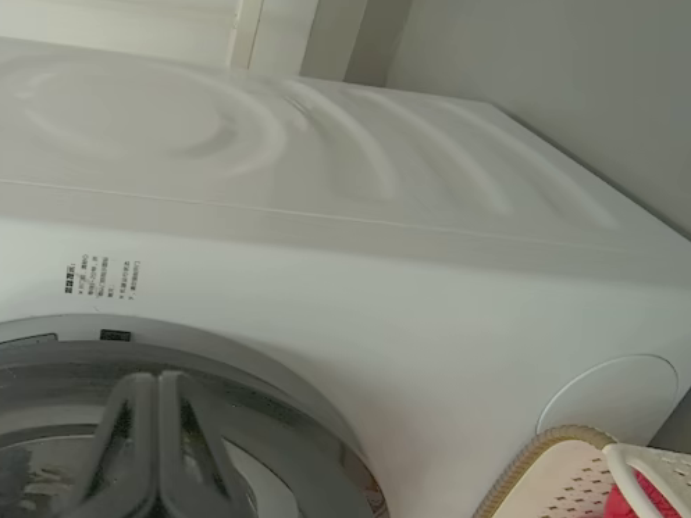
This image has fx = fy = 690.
The camera is separated from the spot at pixel x=10, y=374 by 37.4 centimeters.
The camera is separated from the spot at pixel x=15, y=404 by 39.3 centimeters.
Measured from the camera, the spot at pixel x=113, y=271 is 41.0 centimeters away.
The scene depth at the spot at pixel x=554, y=438 is 54.9 centimeters.
